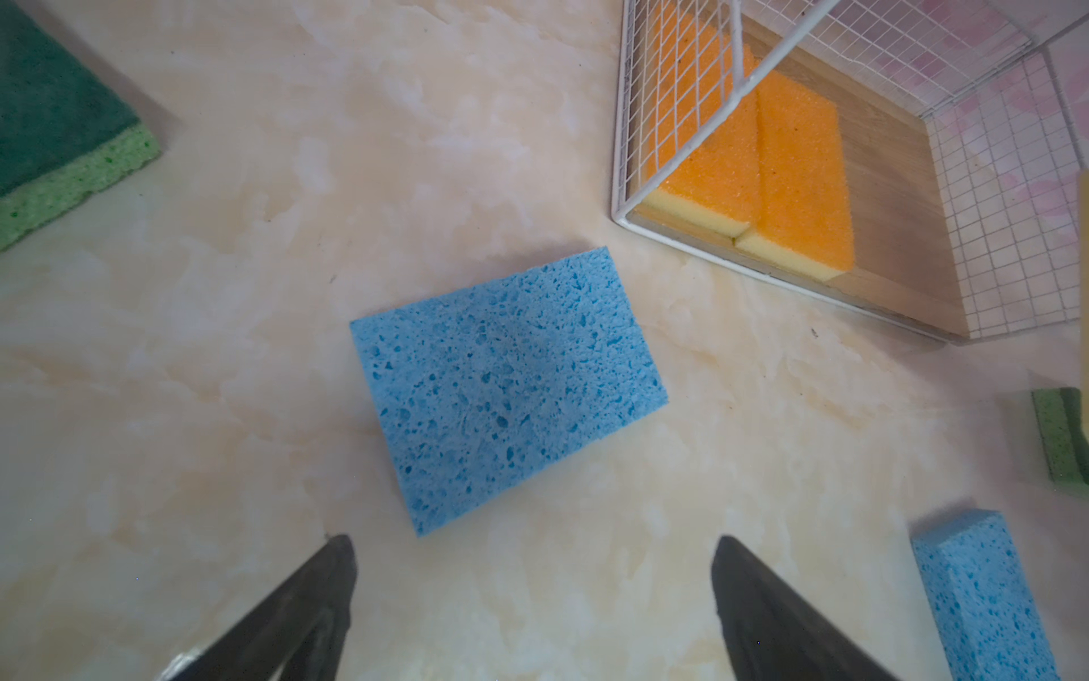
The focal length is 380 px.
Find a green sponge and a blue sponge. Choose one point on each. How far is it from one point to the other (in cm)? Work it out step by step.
Green sponge: pixel (92, 140), depth ≈ 12.4 cm
Blue sponge: pixel (508, 370), depth ≈ 15.5 cm
Difference across the image ≈ 15.2 cm
Depth difference = 15.5 − 12.4 = 3.1 cm
Distance = √(difference across the image² + depth difference²) = √(15.2² + 3.1²) = 15.5 cm
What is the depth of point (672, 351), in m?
0.204
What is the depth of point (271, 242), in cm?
15.1
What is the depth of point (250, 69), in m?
0.164
